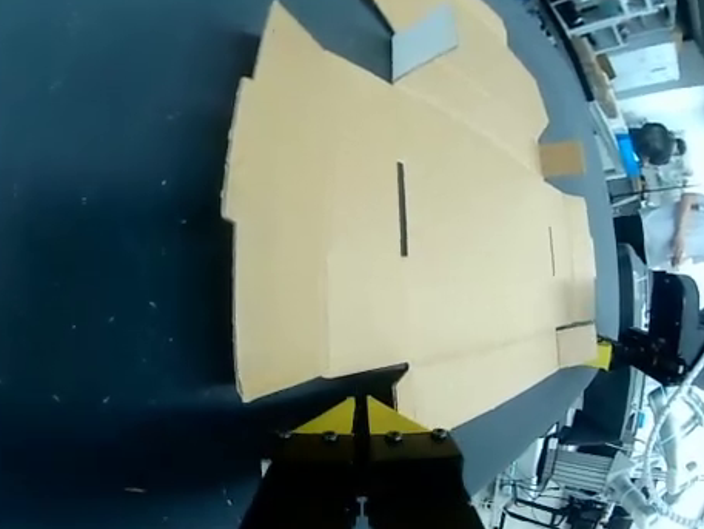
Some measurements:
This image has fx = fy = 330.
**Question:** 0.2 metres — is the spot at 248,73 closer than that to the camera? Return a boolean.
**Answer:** true

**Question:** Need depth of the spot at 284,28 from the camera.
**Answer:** 0.099 metres

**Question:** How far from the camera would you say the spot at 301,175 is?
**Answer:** 0.110 metres

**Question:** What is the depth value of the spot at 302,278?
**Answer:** 0.108 metres

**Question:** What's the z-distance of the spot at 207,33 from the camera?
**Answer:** 0.097 metres

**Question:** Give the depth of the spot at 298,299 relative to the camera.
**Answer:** 0.105 metres

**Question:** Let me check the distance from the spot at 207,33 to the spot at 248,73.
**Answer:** 0.028 metres

